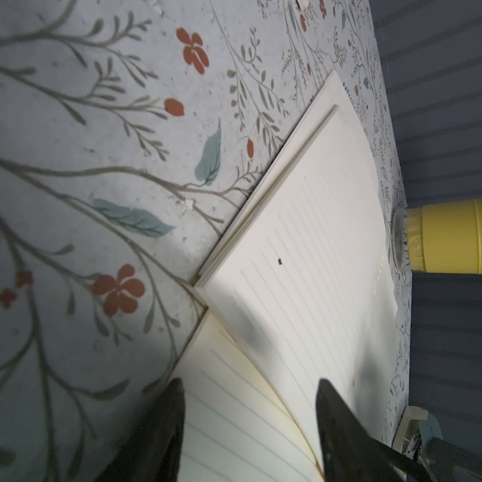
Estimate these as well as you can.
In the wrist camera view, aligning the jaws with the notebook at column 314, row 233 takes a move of 42mm right and 13mm up.
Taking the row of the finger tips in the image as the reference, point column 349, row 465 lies below it.
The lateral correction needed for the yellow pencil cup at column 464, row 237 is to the right.
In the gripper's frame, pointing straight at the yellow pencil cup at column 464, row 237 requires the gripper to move down.
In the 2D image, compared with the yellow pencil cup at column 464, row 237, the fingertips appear lower.
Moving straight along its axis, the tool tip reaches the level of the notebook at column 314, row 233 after 95mm.
